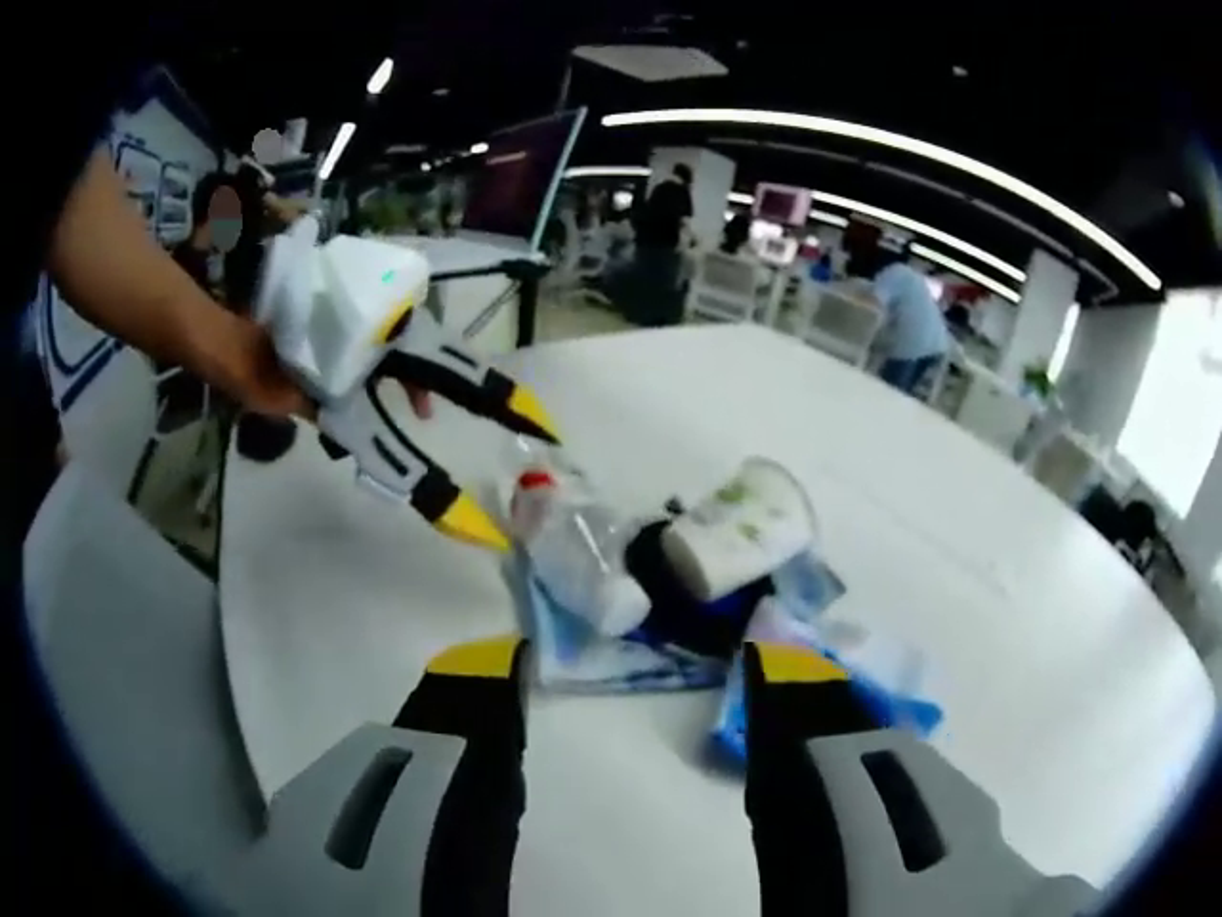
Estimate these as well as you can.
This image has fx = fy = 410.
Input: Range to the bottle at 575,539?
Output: It's 22.3 centimeters away.
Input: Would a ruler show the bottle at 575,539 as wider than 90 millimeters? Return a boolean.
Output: false
